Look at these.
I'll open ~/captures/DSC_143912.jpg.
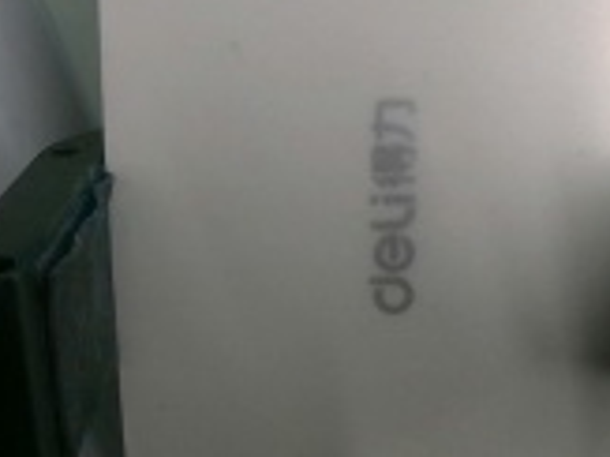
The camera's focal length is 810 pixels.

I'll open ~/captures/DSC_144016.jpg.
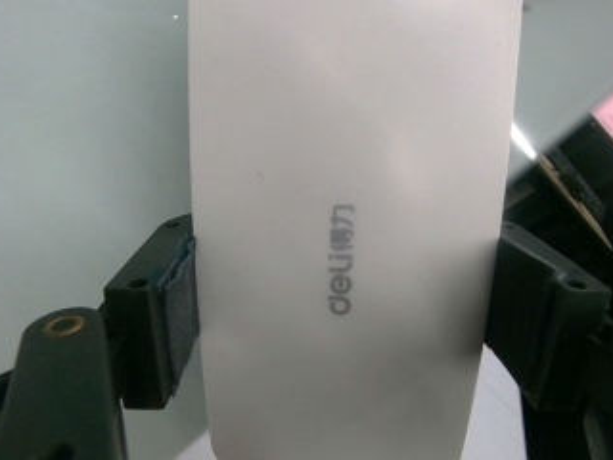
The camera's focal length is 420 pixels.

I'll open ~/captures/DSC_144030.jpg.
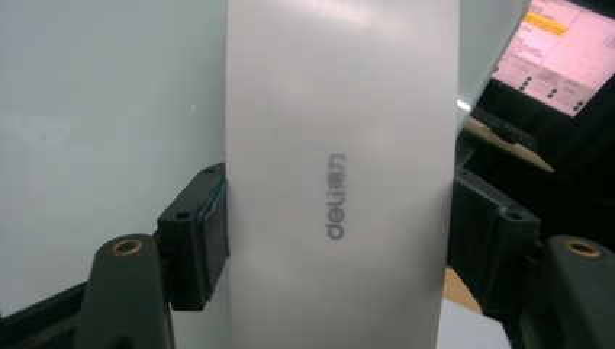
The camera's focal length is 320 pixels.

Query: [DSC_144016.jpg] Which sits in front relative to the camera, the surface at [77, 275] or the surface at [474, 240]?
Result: The surface at [474, 240] is closer.
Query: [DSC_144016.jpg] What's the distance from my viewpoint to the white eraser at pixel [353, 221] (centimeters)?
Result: About 8.9 cm from the camera.
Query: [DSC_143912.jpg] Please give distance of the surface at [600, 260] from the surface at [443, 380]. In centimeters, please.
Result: It's about 2.2 cm.
